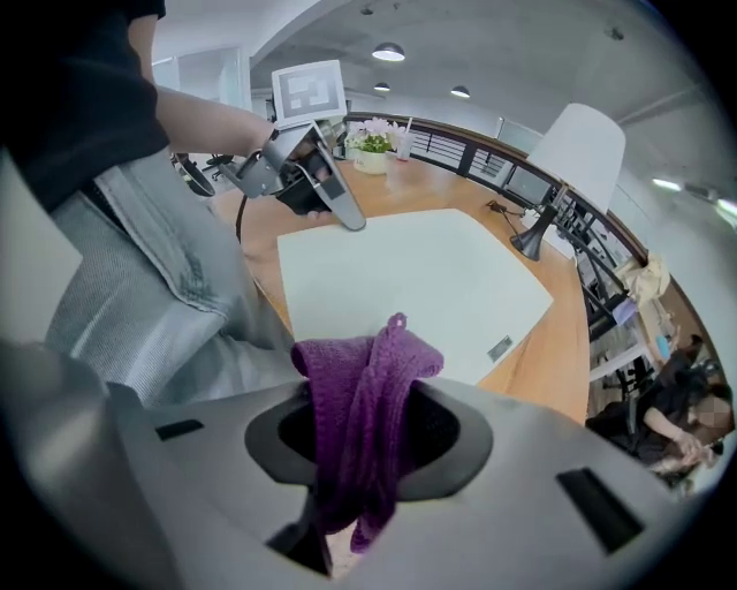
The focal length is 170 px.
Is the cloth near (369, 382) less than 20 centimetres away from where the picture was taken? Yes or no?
yes

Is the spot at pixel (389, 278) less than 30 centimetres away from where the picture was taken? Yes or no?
yes

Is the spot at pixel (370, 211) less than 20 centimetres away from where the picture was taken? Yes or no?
no

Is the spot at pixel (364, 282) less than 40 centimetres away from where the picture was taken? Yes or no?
yes

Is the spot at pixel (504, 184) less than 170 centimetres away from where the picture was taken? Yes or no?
no

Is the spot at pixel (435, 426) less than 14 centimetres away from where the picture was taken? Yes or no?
yes

